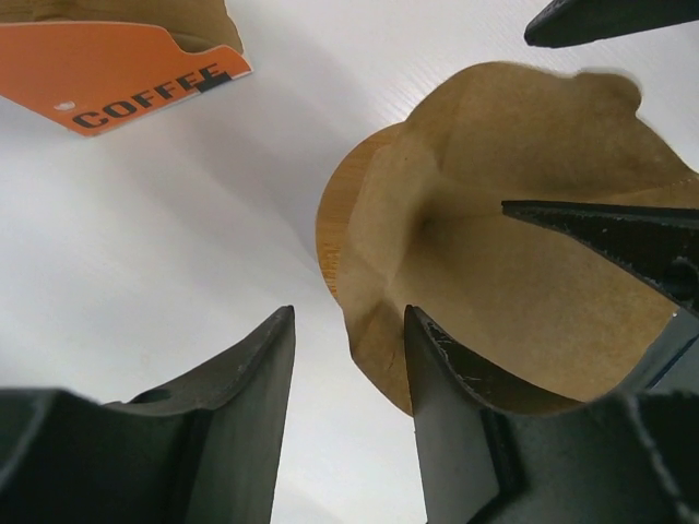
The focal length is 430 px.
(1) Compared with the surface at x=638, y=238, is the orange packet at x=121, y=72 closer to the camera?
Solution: Nope
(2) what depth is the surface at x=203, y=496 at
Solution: I'd say 6.6 centimetres.
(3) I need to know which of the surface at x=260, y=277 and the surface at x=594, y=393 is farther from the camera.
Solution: The surface at x=260, y=277 lies farther out.
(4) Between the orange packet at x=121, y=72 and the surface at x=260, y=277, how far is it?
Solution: Around 15.9 centimetres, point to point.
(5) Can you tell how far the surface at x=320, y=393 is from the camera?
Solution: The depth is 34.2 centimetres.
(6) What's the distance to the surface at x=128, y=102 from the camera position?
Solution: Estimated at 27.3 centimetres.
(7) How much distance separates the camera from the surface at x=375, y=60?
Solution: Looks like 31.3 centimetres.
